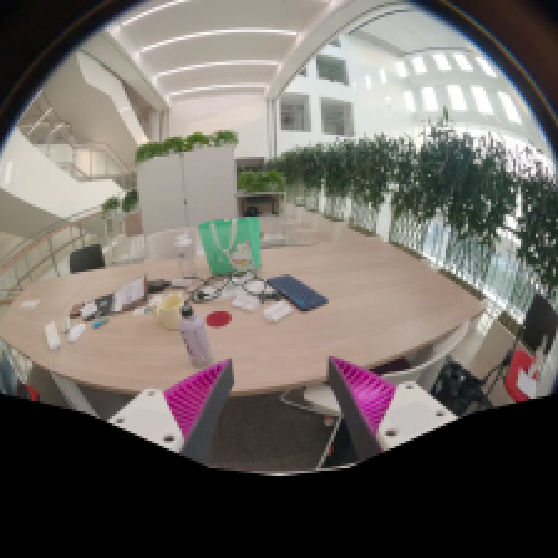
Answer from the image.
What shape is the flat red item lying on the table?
The flat red item is round.
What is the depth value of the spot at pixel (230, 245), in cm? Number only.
97.5
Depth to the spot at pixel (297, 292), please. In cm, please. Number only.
85.5
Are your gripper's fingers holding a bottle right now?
No, they're empty.
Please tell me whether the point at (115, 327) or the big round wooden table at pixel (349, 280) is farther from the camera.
big round wooden table at pixel (349, 280)
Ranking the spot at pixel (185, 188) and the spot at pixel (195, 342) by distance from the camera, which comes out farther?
spot at pixel (185, 188)
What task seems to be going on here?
You seem to be getting ready to pick up or tidy items on a cluttered table.
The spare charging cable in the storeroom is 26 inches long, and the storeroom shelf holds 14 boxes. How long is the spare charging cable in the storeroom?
26 inches
